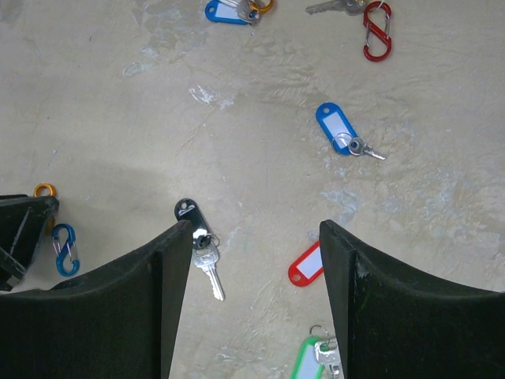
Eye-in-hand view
Working up from the photo's lower edge, would the red-tagged key @ [305, 268] be met sooner than the red clip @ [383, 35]? -> Yes.
If you stuck a marker halfway between the red clip and the red-tagged key @ [305, 268], which side of the marker would the red-tagged key @ [305, 268] be on, left or right? -> Left.
To bring the red-tagged key @ [305, 268] horizontally closer to the red clip, is moving it rightward in the image the wrong way? -> No.
Which is nearer to bumping into the top border of the picture: the red clip or the red-tagged key @ [305, 268]? -> The red clip.
To look directly at the blue-tagged key @ [335, 125], should a person sharing the camera's viewpoint turn left or right? -> Right.
